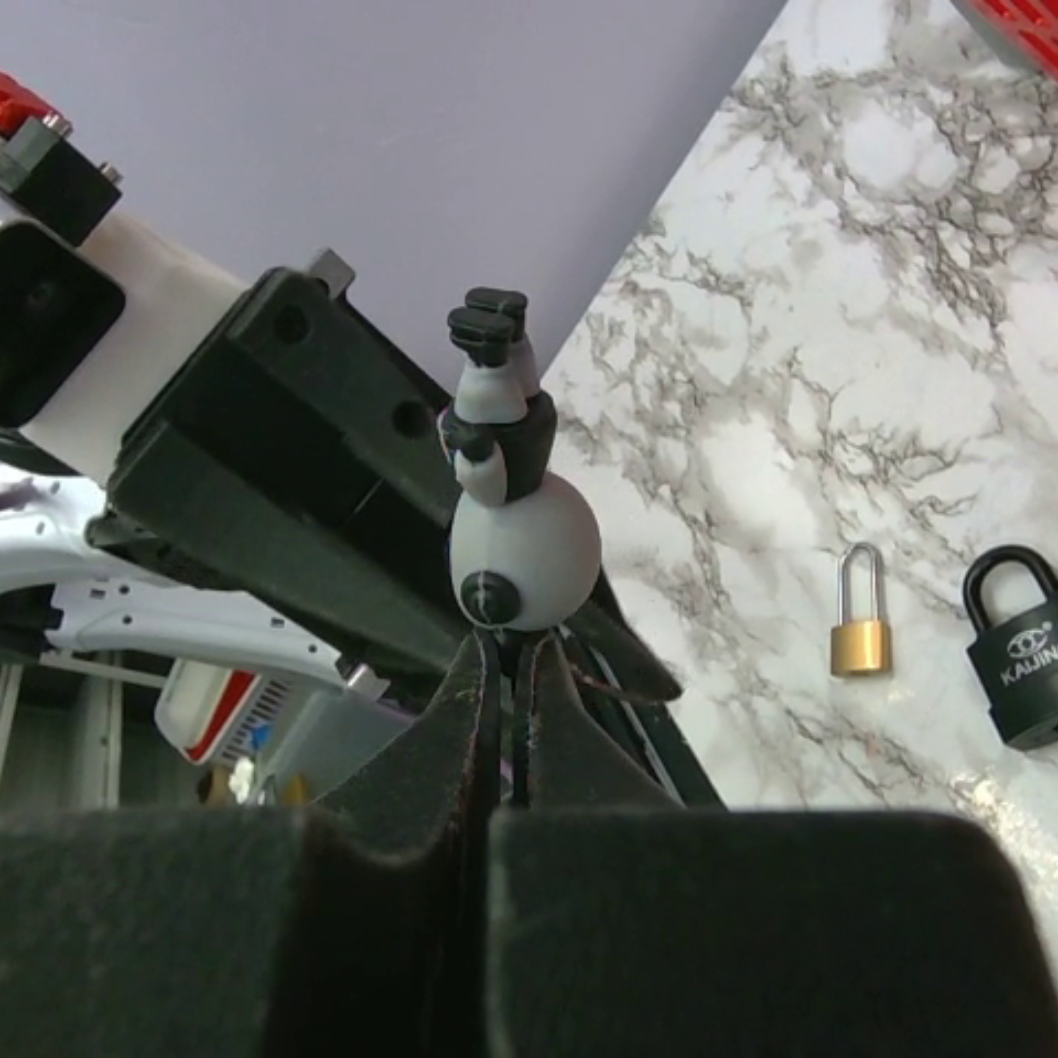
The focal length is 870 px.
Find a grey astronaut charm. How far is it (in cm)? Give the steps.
Position in the image: (525, 543)
Edges: (504, 291), (532, 630)
Size in pixels = √((532 − 504)² + (630 − 291)²) = 340 px
Physical size ≈ 5.1 cm
Distance from the camera = focal length × physical size ÷ size in pixels = 870 × 5.1 ÷ 340 = 13.1 cm
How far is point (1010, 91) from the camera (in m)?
0.483
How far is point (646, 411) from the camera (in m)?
0.660
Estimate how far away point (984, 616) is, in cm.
39.6
